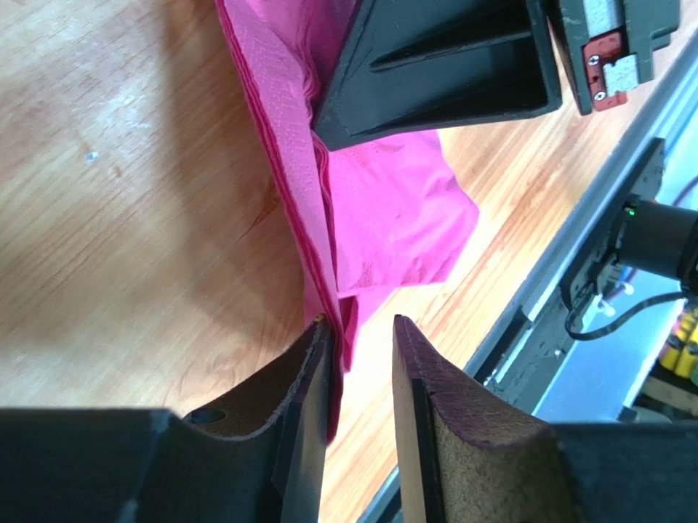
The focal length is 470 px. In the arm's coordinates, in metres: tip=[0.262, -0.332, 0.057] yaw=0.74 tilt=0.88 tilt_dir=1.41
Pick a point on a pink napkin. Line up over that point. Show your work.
Pink napkin: pixel (382, 213)
Going straight down, the gripper lands at: (275, 280)
Offset right in the image ~ 0.045 m
Offset up in the image ~ 0.021 m
Image right, in the arm's axes = (cos(yaw), sin(yaw)) = (cos(0.74), sin(0.74)) = (0.738, 0.674)
Image up, in the arm's axes = (-sin(yaw), cos(yaw)) = (-0.674, 0.738)
Move = offset right * image right + offset up * image up = 0.045 * (0.738, 0.674) + 0.021 * (-0.674, 0.738) = (0.019, 0.046) m
Goal = tip + move = (0.262, -0.332) + (0.019, 0.046) = (0.281, -0.286) m
Distance to move = sqrt(0.019**2 + 0.046**2) = 0.050 m
Lined up to begin with (within 0.02 m)? 0.050 >= 0.02, so no
